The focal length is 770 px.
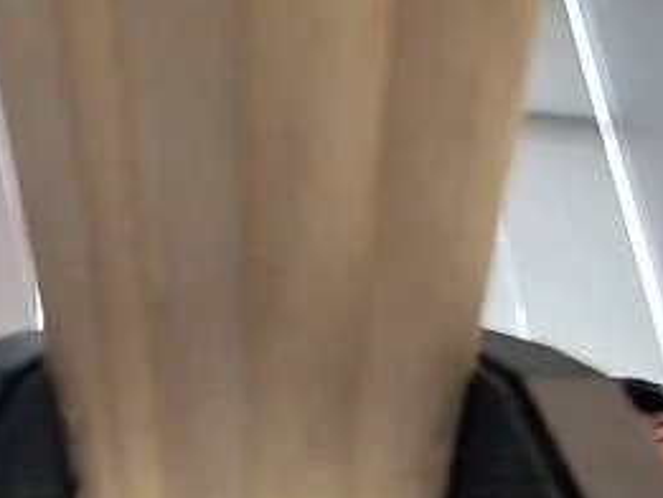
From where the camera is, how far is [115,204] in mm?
64

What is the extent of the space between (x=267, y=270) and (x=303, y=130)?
1.2cm

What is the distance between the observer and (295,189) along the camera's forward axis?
0.211 feet

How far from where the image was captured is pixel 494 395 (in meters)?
0.07

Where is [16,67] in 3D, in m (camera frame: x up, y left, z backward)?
(0.015, 0.026, -0.062)

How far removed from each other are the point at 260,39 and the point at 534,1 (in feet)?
0.07

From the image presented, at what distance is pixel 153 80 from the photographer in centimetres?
6.1

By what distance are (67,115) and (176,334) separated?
2.1 centimetres

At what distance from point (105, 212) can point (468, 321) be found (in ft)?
0.11

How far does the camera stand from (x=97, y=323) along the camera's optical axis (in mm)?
68

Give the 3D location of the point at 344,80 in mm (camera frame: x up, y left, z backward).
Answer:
(13, -1, -64)

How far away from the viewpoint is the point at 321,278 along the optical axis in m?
0.07

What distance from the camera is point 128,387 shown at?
7.0 centimetres

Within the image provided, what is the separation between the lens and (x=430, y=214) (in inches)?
2.66

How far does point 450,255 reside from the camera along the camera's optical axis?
0.07m

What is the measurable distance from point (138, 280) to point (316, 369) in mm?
18

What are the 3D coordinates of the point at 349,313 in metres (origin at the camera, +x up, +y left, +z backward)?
(-0.006, -0.002, -0.069)
